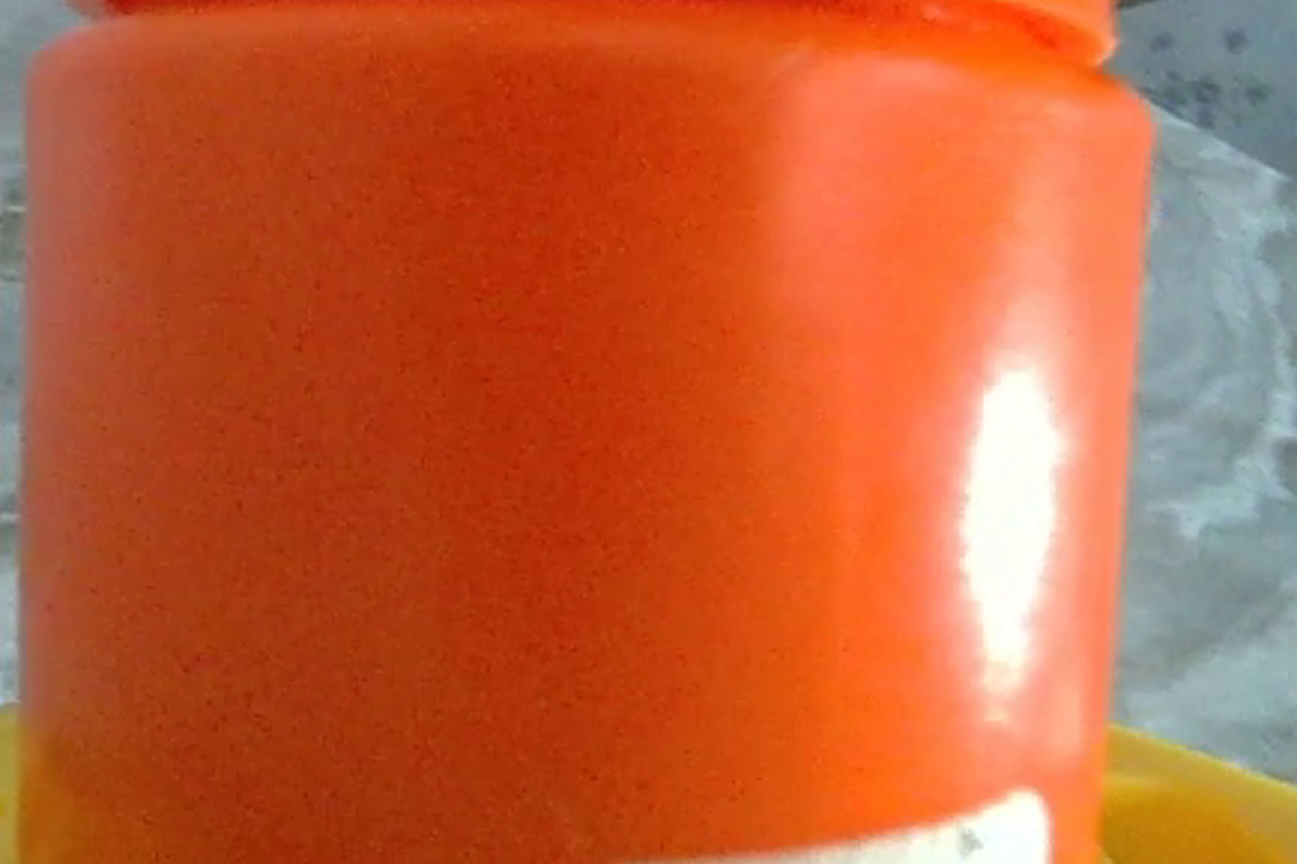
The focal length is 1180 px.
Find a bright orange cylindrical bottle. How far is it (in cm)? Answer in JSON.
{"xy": [590, 162], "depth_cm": 4.5}
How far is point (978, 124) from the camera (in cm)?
4.9
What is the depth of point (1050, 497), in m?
0.052
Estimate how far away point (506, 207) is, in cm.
4.5
